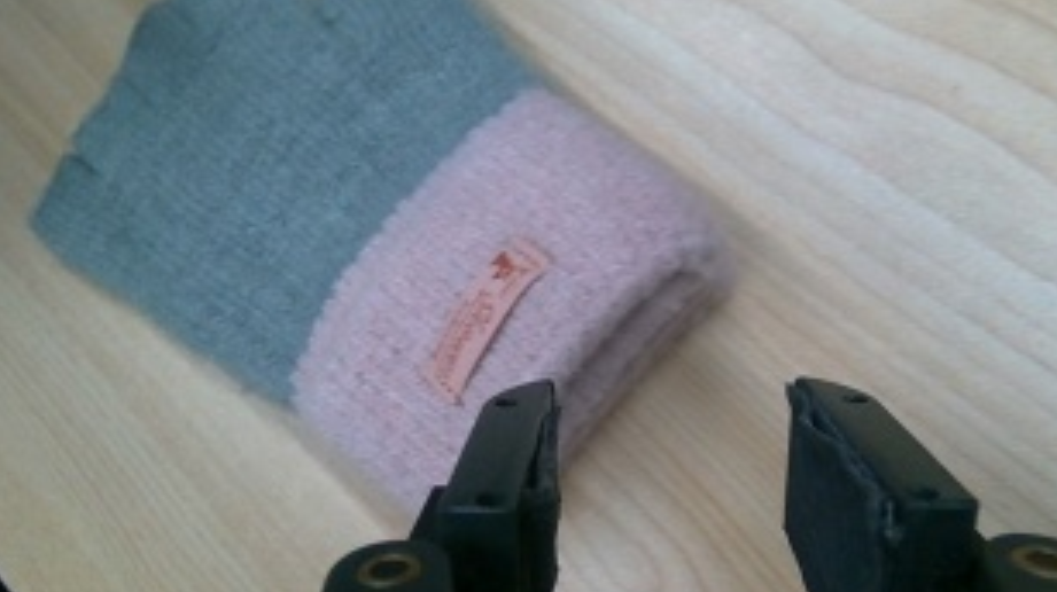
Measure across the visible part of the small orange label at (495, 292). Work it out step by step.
Actual span ≈ 3.3 cm
Opposite edges: (439, 379), (528, 244)
Apparent span = √((528 - 439)² + (379 - 244)²) = 162 px
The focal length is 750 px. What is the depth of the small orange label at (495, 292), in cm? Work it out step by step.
Distance from the camera = focal length × actual span / apparent span = 750 × 3.3 / 162 = 15.3 cm
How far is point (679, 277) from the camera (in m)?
0.149
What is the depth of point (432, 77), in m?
0.179
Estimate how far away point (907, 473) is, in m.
0.076
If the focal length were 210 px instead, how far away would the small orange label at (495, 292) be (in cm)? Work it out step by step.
Distance from the camera = focal length × actual span / apparent span = 210 × 3.3 / 162 = 4.3 cm
